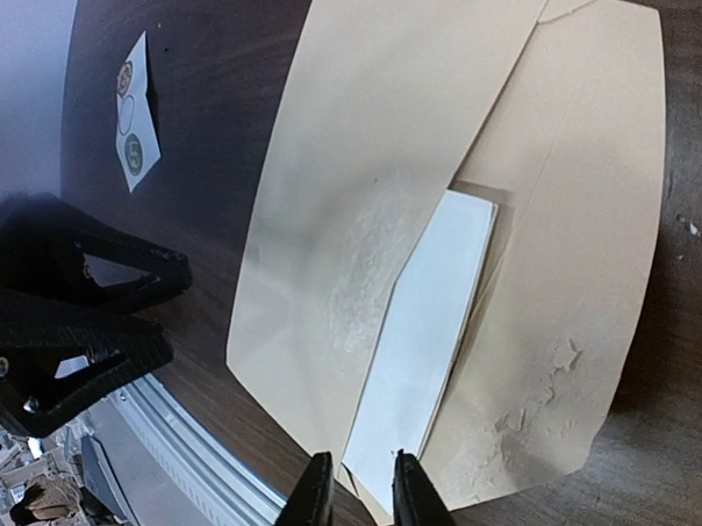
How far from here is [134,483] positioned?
0.49 metres

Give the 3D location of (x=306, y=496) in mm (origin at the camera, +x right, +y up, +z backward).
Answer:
(-9, -48, -71)

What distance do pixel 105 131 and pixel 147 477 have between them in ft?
1.37

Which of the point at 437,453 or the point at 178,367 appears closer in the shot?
the point at 437,453

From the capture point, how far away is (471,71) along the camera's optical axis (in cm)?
10.9

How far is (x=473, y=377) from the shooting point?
0.12m

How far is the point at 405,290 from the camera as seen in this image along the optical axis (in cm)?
13.7

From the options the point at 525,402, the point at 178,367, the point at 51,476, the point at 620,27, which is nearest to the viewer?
the point at 620,27

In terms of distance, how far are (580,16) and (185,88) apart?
211 mm

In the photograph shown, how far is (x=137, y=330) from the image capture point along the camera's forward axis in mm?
109

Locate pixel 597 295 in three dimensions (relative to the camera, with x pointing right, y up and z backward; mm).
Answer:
(70, -9, -97)

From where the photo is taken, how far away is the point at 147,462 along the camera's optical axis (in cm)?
39.2

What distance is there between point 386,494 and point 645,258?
0.14m

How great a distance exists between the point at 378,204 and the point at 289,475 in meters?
0.17

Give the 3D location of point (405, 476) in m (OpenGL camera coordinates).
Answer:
(0.012, -0.048, -0.079)

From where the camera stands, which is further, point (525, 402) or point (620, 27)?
point (525, 402)

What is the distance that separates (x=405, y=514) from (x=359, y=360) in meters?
0.08

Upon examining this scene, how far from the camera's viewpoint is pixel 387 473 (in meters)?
0.15

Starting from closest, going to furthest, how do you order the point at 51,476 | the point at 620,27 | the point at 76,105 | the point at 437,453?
the point at 620,27 → the point at 437,453 → the point at 76,105 → the point at 51,476

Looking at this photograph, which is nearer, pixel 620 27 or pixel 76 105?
pixel 620 27

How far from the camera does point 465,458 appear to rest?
0.427 feet

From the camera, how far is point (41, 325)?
0.09m

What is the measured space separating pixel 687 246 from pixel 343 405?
14.3 cm
